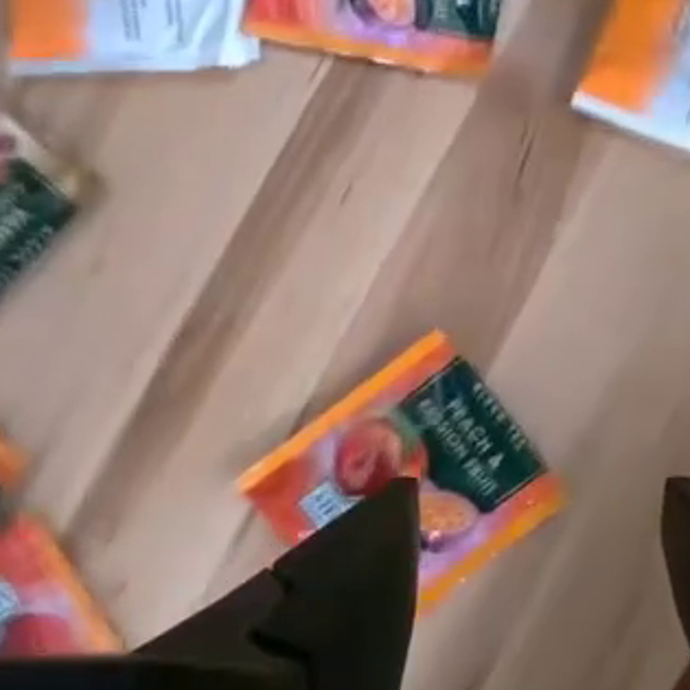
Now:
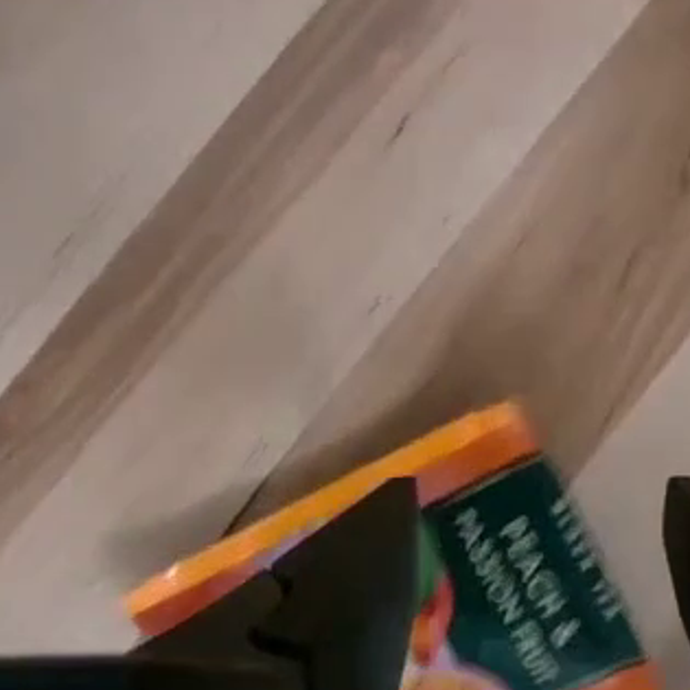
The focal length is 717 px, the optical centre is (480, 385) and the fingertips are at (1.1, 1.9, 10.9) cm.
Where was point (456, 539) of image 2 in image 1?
[422, 415]
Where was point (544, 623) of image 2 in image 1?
[482, 457]
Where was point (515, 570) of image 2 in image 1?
[459, 427]
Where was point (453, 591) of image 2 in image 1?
[426, 446]
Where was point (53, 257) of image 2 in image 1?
[164, 305]
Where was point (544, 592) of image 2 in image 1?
[478, 438]
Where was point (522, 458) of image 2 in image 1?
[451, 363]
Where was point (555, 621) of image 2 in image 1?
[488, 455]
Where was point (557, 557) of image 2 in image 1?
[483, 416]
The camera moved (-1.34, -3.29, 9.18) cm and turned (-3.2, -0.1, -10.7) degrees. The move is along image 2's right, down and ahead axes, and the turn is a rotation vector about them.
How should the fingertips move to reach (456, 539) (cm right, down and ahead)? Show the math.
Same point in image 1: (422, 415)
Lens distortion: small
With the camera's turn undone = (422, 415) rotated by (3.2, 0.1, 10.7) degrees = (422, 364)
Shift in y = 364 − 539 = -175 px
Pixels from centre = 364 − 385 = -21 px
Depth = (focal length × move down − pixels from centre × move ahead) / shift = (717 × (-3.29) − (-21) × 9.18) / (-175) = (-2358.93 − (-192.78)) / (-175) = -2166.15 / (-175) = 12.4 cm
Right of the camera = (x − centre x) × depth / focal length = (456 − 480) × 12.4 / 717 = -0.4 cm
Down from the camera = (y − centre y) × depth / focal length = (539 − 385) × 12.4 / 717 = 2.7 cm
From the fingertips = (right, down, depth) − fingertips = (-0.4, 2.7, 12.4) − (1.1, 1.9, 10.9) = (-1.5, 0.8, 1.5) cm
Would closing now pinch that exact spot? maybe
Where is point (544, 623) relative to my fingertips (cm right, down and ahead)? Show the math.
Same point in image 1: (482, 457)
Lens distortion: small
With the camera's turn undone = (482, 457) rotated by (3.2, 0.1, 10.7) degrees = (474, 416)
Shift in y = 416 − 623 = -207 px
Pixels from centre = 416 − 385 = 31 px
Depth = (focal length × move down − pixels from centre × move ahead) / shift = (717 × (-3.29) − 31 × 9.18) / (-207) = (-2358.93 − 284.58) / (-207) = -2643.51 / (-207) = 12.8 cm
Right of the camera = (x − centre x) × depth / focal length = (544 − 480) × 12.8 / 717 = 1.1 cm
Down from the camera = (y − centre y) × depth / focal length = (623 − 385) × 12.8 / 717 = 4.2 cm
From the fingertips = (right, down, depth) − fingertips = (1.1, 4.2, 12.8) − (1.1, 1.9, 10.9) = (0.0, 2.3, 1.9) cm
Would closing now pinch that exact spot? no
